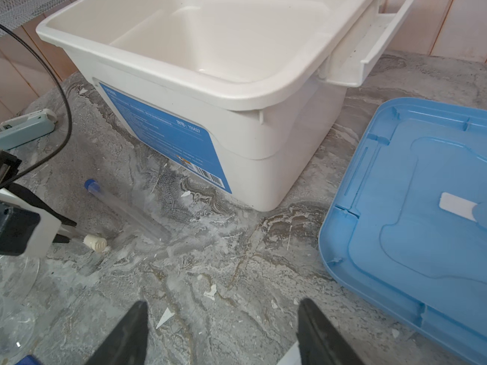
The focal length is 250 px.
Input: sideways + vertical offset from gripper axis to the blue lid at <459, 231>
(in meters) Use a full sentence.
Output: To center the blue lid at <459, 231> on the tool axis, the gripper moves 0.217 meters right and 0.060 meters down.
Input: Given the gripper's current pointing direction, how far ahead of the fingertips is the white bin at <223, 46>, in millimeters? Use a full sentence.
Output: To be level with the white bin at <223, 46>, the gripper must still advance 394 millimeters.
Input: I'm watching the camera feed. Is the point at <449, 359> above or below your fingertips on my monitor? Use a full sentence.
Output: In the picture, the point at <449, 359> is below the fingertips.
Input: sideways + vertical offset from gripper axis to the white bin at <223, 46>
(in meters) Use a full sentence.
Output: Aligning the claw with the white bin at <223, 46> in the gripper frame takes 0.007 meters right and 0.072 meters up.
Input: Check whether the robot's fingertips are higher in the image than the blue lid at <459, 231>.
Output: No.
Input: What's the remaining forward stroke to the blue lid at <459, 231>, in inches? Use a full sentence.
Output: Only counting the approach direction, the blue lid at <459, 231> is forward of the fingertip plane by 4.5 inches.
